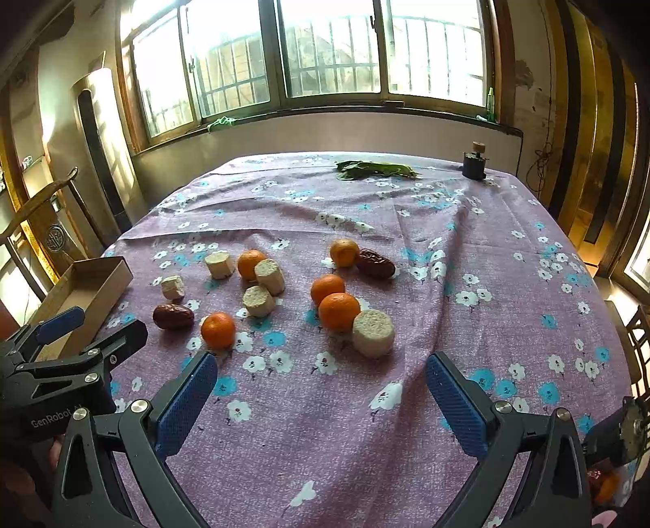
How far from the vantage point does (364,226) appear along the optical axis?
0.34 metres

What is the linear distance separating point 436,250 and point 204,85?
6.423 feet

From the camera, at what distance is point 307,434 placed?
6.13 inches

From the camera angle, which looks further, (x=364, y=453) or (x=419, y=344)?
(x=419, y=344)

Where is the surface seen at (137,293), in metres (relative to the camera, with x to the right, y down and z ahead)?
(-0.267, 0.020, 0.290)

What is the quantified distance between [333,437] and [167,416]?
0.424ft

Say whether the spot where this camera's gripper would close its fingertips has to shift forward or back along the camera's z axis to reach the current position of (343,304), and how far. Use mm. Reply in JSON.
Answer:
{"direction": "forward", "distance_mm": 76}

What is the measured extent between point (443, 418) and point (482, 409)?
11.5 centimetres

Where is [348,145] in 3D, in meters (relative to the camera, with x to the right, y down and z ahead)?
(0.144, -0.719, 1.190)

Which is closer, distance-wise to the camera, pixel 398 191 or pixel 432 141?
pixel 398 191

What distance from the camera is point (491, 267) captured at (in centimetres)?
26.3

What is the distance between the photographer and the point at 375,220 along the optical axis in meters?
0.36

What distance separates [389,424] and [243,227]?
0.35 m

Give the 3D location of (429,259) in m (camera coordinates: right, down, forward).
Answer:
(0.123, -0.023, 0.263)

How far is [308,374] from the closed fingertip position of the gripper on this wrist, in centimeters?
7.6

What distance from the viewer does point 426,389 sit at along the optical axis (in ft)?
0.56

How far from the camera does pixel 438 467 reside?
0.405 feet

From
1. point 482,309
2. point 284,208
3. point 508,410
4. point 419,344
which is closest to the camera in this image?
point 508,410

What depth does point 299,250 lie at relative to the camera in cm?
31.8

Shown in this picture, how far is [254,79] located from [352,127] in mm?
805

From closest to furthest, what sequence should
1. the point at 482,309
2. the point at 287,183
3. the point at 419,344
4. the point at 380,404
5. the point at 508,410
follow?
the point at 508,410 → the point at 380,404 → the point at 419,344 → the point at 482,309 → the point at 287,183

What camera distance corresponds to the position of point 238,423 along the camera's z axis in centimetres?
16.4

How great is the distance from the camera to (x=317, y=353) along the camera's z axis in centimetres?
20.7

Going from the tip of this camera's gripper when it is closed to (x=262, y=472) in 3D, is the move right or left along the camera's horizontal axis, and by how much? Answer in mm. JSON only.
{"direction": "left", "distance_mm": 42}

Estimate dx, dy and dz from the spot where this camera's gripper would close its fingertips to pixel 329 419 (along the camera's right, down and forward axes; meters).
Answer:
(0.005, 0.067, 0.035)

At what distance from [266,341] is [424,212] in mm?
314
